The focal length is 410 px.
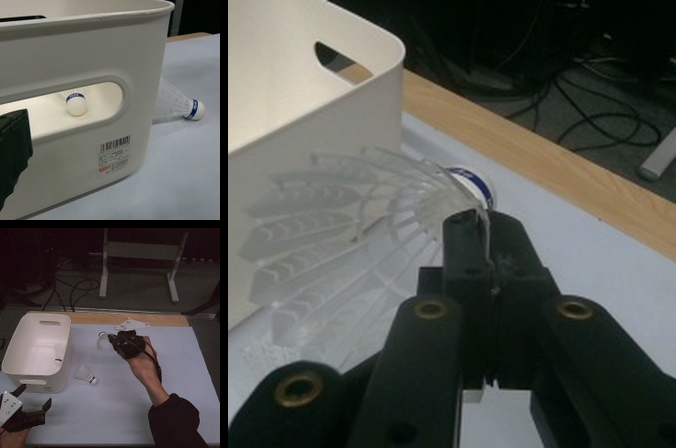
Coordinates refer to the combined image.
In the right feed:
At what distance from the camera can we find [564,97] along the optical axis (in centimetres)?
169.2

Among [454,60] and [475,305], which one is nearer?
[475,305]

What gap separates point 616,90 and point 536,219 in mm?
1605

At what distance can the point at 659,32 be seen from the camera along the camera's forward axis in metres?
1.441

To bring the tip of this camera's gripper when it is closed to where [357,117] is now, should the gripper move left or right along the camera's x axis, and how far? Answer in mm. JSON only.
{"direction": "left", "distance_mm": 64}

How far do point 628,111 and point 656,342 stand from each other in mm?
1550

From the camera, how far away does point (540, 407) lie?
73 mm

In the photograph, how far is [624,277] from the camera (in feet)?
1.136

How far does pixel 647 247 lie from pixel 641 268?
25 mm

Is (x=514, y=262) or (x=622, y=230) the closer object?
(x=514, y=262)

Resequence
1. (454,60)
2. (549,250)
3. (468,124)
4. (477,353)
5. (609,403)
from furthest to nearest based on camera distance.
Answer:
(454,60), (468,124), (549,250), (477,353), (609,403)

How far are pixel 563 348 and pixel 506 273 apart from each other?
2.2cm

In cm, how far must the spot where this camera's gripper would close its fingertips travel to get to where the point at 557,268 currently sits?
25.1

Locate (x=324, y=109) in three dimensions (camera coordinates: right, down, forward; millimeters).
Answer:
(-71, -64, 224)

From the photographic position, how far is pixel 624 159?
57.46 inches

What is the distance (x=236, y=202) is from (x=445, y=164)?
23.8 centimetres

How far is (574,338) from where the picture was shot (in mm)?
65

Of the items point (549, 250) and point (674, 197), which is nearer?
point (549, 250)

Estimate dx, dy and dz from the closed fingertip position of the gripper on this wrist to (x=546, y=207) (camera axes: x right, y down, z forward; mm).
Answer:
(85, -21, 278)

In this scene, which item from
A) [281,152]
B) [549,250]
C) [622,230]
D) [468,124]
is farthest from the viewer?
[468,124]

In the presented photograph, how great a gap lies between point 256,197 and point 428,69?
1.447m

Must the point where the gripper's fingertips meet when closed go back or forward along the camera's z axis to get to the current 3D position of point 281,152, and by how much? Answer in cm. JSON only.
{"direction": "forward", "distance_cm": 10.5}

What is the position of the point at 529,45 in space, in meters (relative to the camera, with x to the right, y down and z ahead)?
(0.284, -0.657, 1.498)

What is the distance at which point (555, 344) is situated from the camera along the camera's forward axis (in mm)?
66

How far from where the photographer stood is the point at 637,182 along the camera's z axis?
1387 mm

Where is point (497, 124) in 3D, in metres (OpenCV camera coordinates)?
(0.057, -0.125, 0.508)

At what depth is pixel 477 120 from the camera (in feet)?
1.676
